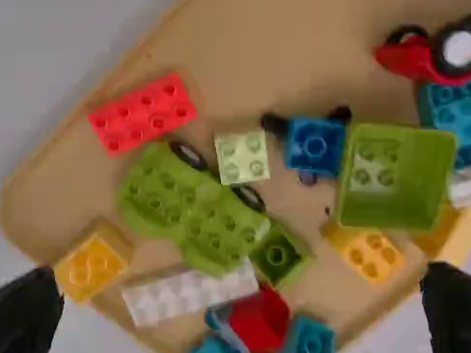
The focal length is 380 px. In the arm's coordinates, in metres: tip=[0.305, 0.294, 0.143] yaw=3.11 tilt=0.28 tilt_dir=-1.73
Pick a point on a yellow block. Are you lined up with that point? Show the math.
Yellow block: at (366, 250)
Where the gripper would land: (233, 159)
Error right in the picture ≈ 0.093 m
Error up in the picture ≈ -0.067 m
Picture right, in the arm's axes = (cos(yaw), sin(yaw)) = (cos(3.11), sin(3.11)) = (-1.000, 0.032)
Picture up, in the arm's axes = (-sin(yaw), cos(yaw)) = (-0.032, -1.000)
Move = error right × picture right + error up × picture up = 0.093 × (-1.000, 0.032) + (-0.067) × (-0.032, -1.000) = (-0.091, 0.070) m
Target = tip + move = (0.305, 0.294) + (-0.091, 0.070) = (0.214, 0.364) m
Distance to move = √((-0.091)² + 0.070²) = 0.115 m
Lined up (within 0.02 m)? 0.115 ≥ 0.02, so no
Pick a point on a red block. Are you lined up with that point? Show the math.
Red block: at (160, 106)
Where the gripper would land: (233, 159)
Error right in the picture ≈ -0.045 m
Error up in the picture ≈ 0.035 m
Picture right, in the arm's axes = (cos(yaw), sin(yaw)) = (cos(3.11), sin(3.11)) = (-1.000, 0.032)
Picture up, in the arm's axes = (-sin(yaw), cos(yaw)) = (-0.032, -1.000)
Move = error right × picture right + error up × picture up = -0.045 × (-1.000, 0.032) + 0.035 × (-0.032, -1.000) = (0.044, -0.036) m
Target = tip + move = (0.305, 0.294) + (0.044, -0.036) = (0.349, 0.258) m
Distance to move = √(0.044² + (-0.036)²) = 0.057 m
Lined up (within 0.02 m)? 0.057 ≥ 0.02, so no
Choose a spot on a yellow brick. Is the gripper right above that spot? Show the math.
Yellow brick: at (92, 267)
Where the gripper would land: (233, 159)
Error right in the picture ≈ -0.097 m
Error up in the picture ≈ -0.075 m
Picture right, in the arm's axes = (cos(yaw), sin(yaw)) = (cos(3.11), sin(3.11)) = (-1.000, 0.032)
Picture up, in the arm's axes = (-sin(yaw), cos(yaw)) = (-0.032, -1.000)
Move = error right × picture right + error up × picture up = -0.097 × (-1.000, 0.032) + (-0.075) × (-0.032, -1.000) = (0.099, 0.072) m
Target = tip + move = (0.305, 0.294) + (0.099, 0.072) = (0.404, 0.366) m
Distance to move = √(0.099² + 0.072²) = 0.122 m
Lined up (within 0.02 m)? 0.122 ≥ 0.02, so no
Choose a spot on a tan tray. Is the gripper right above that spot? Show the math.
Tan tray: at (276, 33)
Where the gripper would land: (233, 159)
Error right in the picture ≈ 0.029 m
Error up in the picture ≈ 0.081 m
Picture right, in the arm's axes = (cos(yaw), sin(yaw)) = (cos(3.11), sin(3.11)) = (-1.000, 0.032)
Picture up, in the arm's axes = (-sin(yaw), cos(yaw)) = (-0.032, -1.000)
Move = error right × picture right + error up × picture up = 0.029 × (-1.000, 0.032) + 0.081 × (-0.032, -1.000) = (-0.032, -0.080) m
Target = tip + move = (0.305, 0.294) + (-0.032, -0.080) = (0.273, 0.214) m
Distance to move = √((-0.032)² + (-0.080)²) = 0.086 m
Lined up (within 0.02 m)? 0.086 ≥ 0.02, so no
